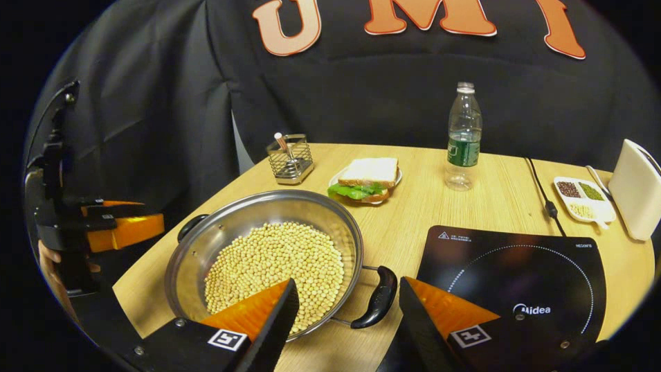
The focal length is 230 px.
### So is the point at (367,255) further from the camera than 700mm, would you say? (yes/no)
No

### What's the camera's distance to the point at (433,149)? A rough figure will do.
569mm

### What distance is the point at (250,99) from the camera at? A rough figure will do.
851mm

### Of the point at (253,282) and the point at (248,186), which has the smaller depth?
The point at (253,282)

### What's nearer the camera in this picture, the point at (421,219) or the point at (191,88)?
The point at (421,219)

